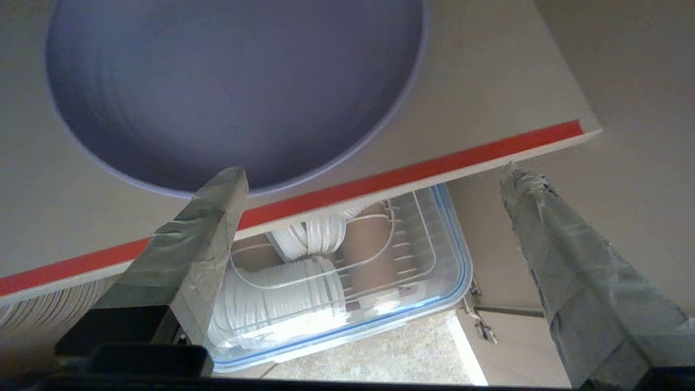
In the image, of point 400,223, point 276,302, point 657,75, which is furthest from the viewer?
point 400,223

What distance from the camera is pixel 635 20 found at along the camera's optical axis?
14.9cm

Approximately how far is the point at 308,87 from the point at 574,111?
151 mm

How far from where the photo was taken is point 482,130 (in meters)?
0.194

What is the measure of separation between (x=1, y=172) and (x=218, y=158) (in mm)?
133

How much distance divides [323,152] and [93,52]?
14.7 cm

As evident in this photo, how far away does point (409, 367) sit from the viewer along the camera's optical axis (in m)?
0.621

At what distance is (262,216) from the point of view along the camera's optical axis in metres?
0.183

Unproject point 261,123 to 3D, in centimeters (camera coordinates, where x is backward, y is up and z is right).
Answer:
(-20.3, 4.3, -5.1)

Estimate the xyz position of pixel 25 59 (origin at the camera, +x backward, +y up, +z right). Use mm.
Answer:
(-226, 90, -211)

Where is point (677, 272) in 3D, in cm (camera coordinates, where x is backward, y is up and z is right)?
(-16.3, -3.6, 15.4)

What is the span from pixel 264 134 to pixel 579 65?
17.5 centimetres

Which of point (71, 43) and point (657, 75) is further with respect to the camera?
point (71, 43)

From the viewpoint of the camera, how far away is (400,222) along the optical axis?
0.433 metres

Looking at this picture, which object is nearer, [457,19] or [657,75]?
[657,75]

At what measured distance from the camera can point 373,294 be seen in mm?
367

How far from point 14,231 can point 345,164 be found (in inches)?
7.38

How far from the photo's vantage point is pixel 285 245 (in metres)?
0.395

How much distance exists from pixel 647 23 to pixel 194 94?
8.95 inches

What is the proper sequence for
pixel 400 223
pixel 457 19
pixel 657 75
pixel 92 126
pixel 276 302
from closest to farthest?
pixel 657 75
pixel 92 126
pixel 457 19
pixel 276 302
pixel 400 223

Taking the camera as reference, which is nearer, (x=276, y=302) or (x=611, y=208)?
(x=611, y=208)

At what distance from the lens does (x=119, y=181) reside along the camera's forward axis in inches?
7.83

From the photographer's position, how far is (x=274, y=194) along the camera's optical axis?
0.187 metres
